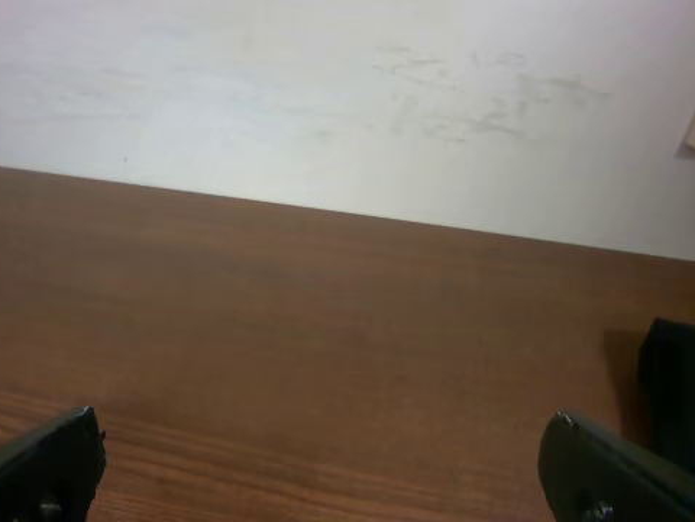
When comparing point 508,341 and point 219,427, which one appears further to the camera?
point 508,341

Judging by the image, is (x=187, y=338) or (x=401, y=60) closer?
(x=187, y=338)

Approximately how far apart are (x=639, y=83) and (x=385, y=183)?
0.310m

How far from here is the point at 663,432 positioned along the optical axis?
34.6 centimetres

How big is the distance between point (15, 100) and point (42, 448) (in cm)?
70.9

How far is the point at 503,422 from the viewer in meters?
0.346

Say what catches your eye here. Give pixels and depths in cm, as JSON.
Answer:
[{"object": "white wall", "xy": [296, 100], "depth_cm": 58.5}]

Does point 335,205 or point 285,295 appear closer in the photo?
point 285,295

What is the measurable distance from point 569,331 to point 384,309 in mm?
178

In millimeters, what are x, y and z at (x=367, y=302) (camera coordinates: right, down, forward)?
(18, 40, 462)

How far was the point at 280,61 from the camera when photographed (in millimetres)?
565

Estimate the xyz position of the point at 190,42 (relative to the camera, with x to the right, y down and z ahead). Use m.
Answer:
(-0.192, -0.266, 0.560)

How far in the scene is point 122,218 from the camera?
0.555m

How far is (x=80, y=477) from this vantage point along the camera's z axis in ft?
0.276

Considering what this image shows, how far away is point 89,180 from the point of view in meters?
0.640

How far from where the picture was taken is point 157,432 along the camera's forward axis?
29.7 cm

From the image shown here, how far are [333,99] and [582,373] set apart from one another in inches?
15.95

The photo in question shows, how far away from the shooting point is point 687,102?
0.556 m
